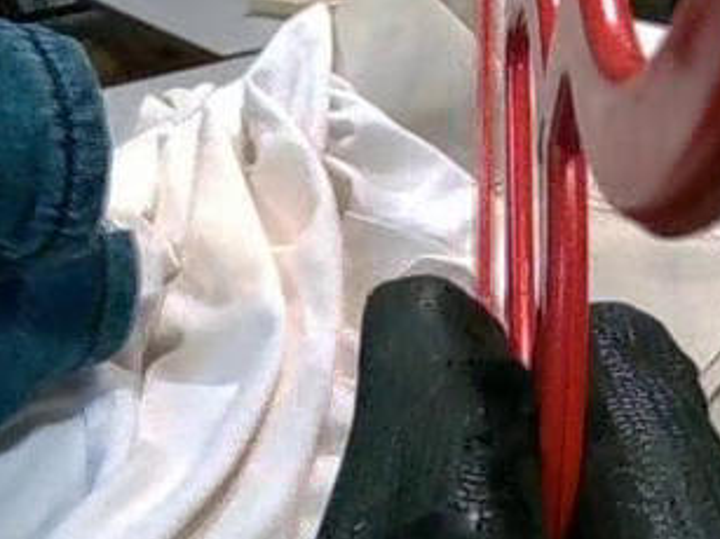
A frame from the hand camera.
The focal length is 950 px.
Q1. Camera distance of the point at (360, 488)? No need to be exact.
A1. ~66 mm

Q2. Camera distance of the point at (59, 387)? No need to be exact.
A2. ~254 mm

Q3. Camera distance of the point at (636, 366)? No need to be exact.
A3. ~73 mm

